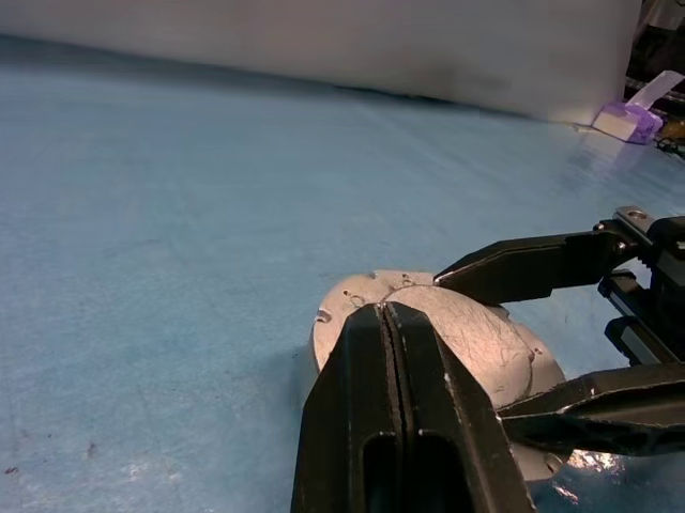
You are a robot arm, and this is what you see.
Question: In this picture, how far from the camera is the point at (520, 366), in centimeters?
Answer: 13.2 cm

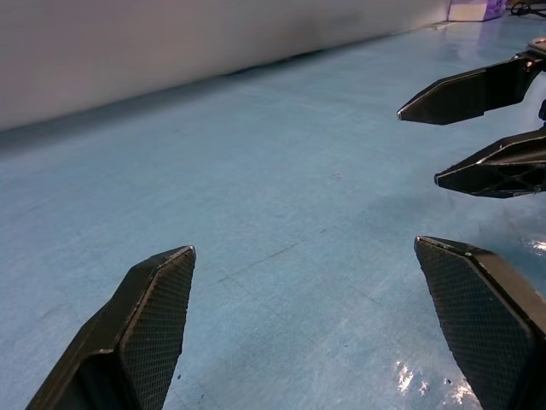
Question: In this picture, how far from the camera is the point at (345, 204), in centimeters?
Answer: 26.9 cm

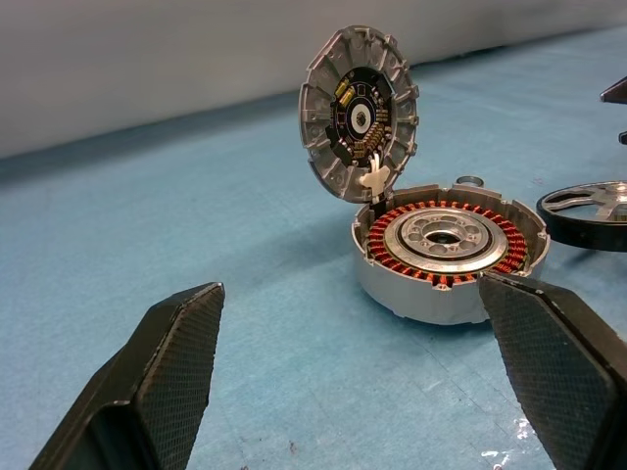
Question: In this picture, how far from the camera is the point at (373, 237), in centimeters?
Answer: 19.5 cm

